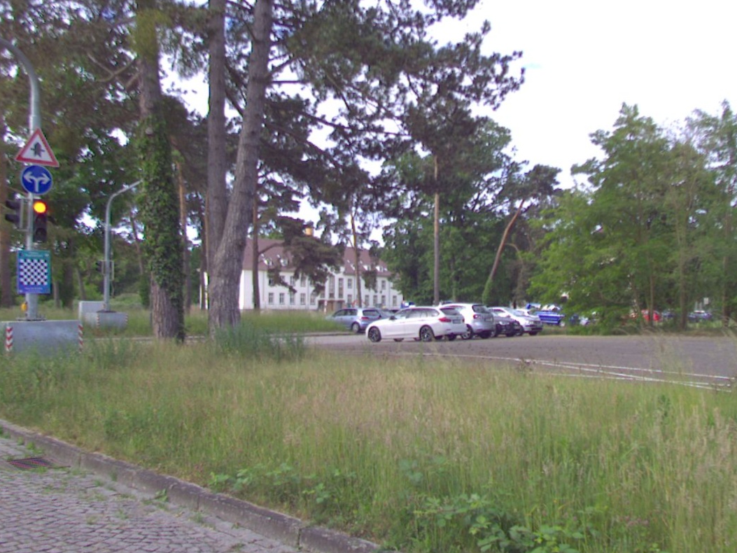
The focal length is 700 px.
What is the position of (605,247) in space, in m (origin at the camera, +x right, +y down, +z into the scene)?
(10.61, -1.27, 30.76)

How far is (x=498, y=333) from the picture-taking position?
31.6 m

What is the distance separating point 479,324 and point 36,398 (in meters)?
22.2

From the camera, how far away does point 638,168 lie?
31.3 metres

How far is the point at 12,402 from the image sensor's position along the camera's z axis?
954 centimetres

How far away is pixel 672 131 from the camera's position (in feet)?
97.8

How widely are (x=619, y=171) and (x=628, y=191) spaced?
0.95 metres

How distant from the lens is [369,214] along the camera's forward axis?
874 inches

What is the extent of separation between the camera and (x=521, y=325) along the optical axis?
112 ft

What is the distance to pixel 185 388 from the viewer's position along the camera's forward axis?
977 centimetres

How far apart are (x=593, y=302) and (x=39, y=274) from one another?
32.8 m

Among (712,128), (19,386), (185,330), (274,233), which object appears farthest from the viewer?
(274,233)

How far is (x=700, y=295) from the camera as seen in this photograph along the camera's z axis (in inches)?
1214

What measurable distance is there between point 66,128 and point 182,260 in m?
6.84

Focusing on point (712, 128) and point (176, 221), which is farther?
point (712, 128)

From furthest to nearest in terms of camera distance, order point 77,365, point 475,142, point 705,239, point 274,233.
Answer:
point 274,233 → point 705,239 → point 475,142 → point 77,365

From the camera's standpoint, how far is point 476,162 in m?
16.8

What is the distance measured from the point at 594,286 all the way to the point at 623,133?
7.36m

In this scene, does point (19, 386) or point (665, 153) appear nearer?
point (19, 386)

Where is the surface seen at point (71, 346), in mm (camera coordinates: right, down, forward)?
(-5410, 1230, 12952)

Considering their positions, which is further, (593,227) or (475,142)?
(593,227)

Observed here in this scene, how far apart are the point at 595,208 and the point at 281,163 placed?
48.3 ft

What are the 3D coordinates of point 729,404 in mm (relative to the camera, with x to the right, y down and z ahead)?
(3993, 1379, 7544)
